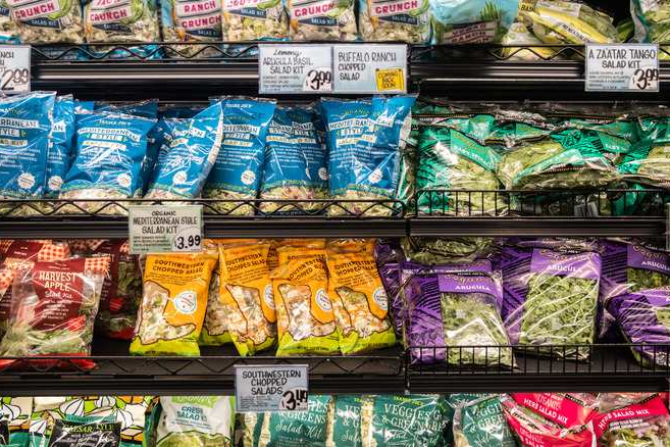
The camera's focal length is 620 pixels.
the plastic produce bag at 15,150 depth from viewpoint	136.6cm.
